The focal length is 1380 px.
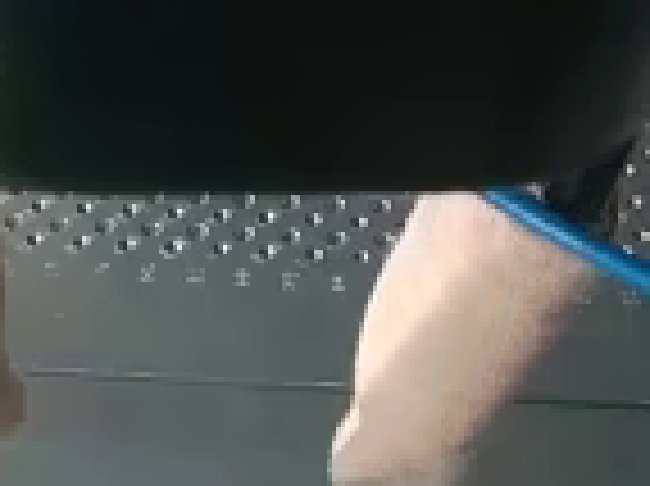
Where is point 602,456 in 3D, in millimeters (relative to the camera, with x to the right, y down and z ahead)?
(103, 81, 541)

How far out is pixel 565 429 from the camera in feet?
1.795

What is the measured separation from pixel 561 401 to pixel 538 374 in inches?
0.60

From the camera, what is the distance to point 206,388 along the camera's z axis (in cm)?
53.8

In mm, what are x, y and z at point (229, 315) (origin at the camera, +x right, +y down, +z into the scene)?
(-39, 30, 564)

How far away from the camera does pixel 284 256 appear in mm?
590

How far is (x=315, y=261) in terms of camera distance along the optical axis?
58.9 cm

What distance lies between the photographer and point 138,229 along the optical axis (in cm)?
59.0

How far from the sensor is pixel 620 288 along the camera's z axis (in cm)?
60.0

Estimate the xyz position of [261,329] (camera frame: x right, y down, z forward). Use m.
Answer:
(-0.025, 0.035, 0.562)

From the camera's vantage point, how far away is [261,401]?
537 mm

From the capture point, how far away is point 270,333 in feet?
1.840

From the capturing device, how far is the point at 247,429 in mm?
527
